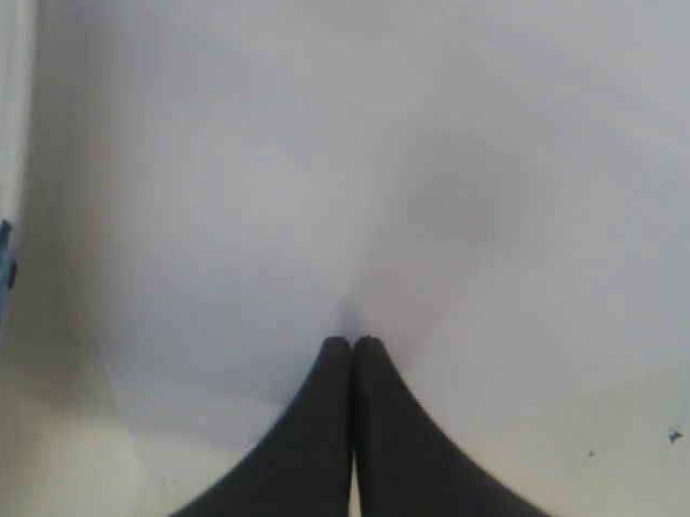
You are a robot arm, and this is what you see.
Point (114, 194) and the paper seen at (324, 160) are 46 millimeters apart.
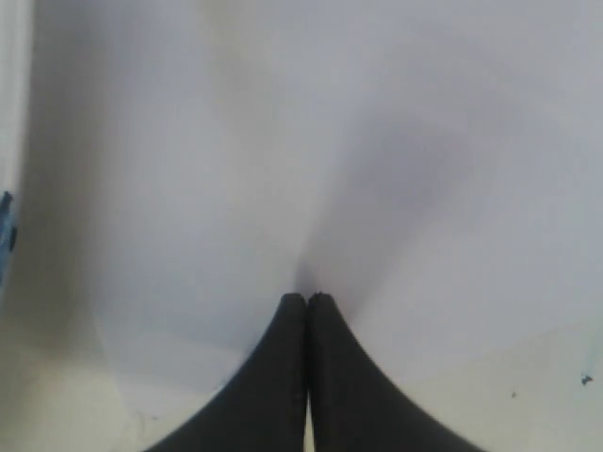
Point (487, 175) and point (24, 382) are 131 millimeters apart.
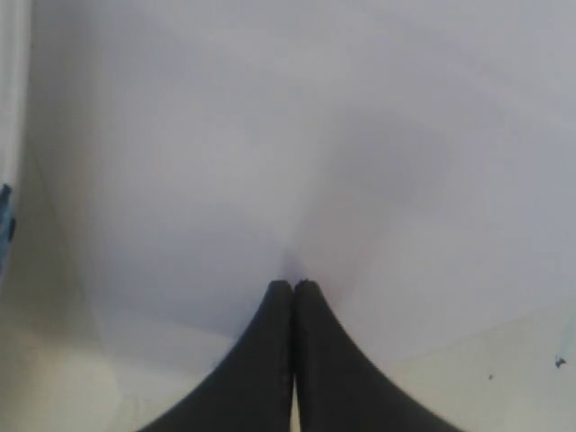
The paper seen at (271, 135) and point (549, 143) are 83 millimeters apart.
